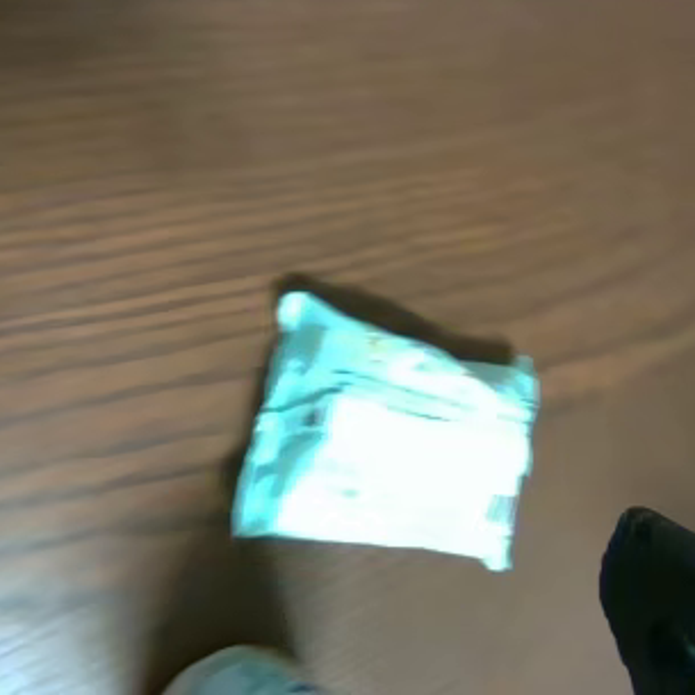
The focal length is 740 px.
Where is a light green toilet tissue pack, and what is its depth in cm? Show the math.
Location: (386, 465)
Opposite edges: (370, 542), (412, 339)
Span in pixels = √((412 - 370)² + (542 - 339)²) = 207 px
True span ≈ 7.1 cm
Distance from the camera = focal length · true span / span in pixels = 740 · 7.1 / 207 = 25.4 cm
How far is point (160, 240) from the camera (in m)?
0.245
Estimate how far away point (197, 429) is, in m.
0.249
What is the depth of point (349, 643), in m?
0.272
